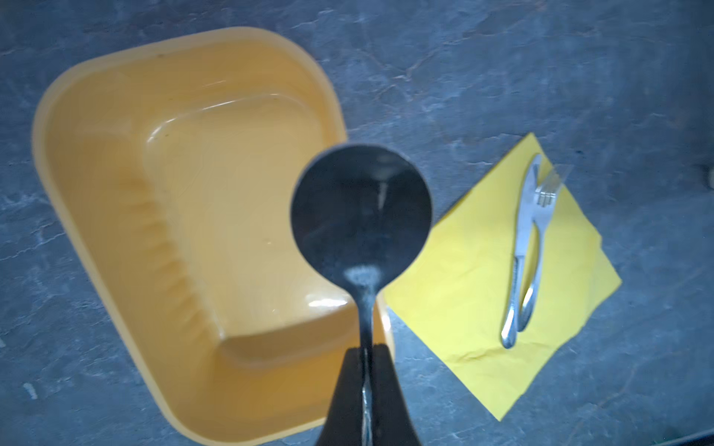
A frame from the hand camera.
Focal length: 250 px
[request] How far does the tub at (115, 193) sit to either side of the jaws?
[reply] left 16.3 cm
